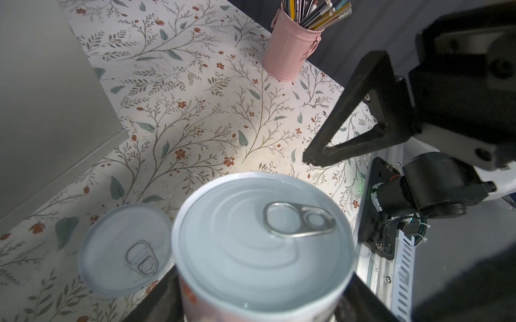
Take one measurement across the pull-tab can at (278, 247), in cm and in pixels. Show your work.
True span ≈ 6.9 cm
Edges: (172, 247), (354, 247)
Span in the image = 354 − 172 = 182 px
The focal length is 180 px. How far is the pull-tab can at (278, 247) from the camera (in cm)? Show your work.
Distance from the camera = focal length × true span / span in the image = 180 × 6.9 / 182 = 6.8 cm
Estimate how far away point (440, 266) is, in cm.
35.7
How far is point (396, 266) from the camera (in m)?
0.325
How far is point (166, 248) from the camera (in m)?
0.179
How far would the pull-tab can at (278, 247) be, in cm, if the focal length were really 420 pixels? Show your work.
Distance from the camera = focal length × true span / span in the image = 420 × 6.9 / 182 = 15.9 cm
